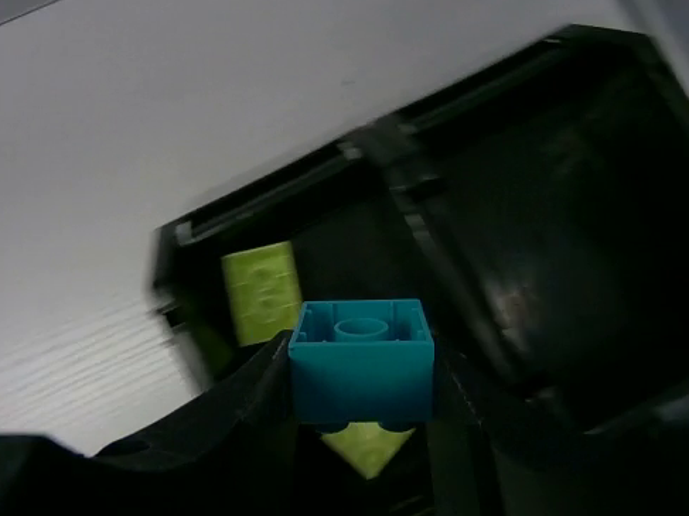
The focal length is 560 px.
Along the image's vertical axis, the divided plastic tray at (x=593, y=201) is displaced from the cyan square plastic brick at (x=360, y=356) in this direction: up.
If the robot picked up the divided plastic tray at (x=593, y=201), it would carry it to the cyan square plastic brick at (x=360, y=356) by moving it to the left in the frame.
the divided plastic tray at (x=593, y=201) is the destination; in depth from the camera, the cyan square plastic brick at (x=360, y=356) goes farther
